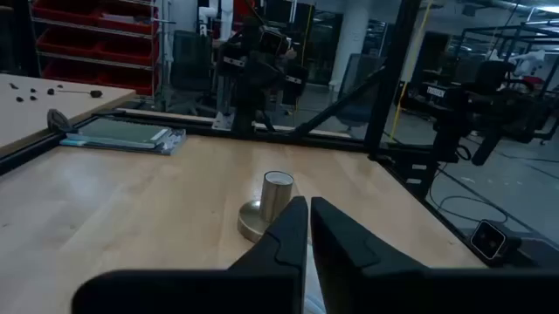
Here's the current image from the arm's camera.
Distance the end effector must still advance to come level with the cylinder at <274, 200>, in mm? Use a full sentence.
Only counting the approach direction, the cylinder at <274, 200> is forward of the fingertip plane by 233 mm.
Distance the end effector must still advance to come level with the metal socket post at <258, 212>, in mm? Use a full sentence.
Only counting the approach direction, the metal socket post at <258, 212> is forward of the fingertip plane by 260 mm.
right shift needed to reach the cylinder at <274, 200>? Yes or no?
No
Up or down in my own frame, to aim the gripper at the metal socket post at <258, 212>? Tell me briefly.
The gripper should go down.
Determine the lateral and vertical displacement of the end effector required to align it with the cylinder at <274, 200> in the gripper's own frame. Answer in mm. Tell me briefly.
Shift 21 mm to the left and 121 mm down.
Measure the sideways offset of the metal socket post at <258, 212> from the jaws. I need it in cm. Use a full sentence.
Laterally, the metal socket post at <258, 212> lies away from the gripper tips by 4.4 cm to the left.
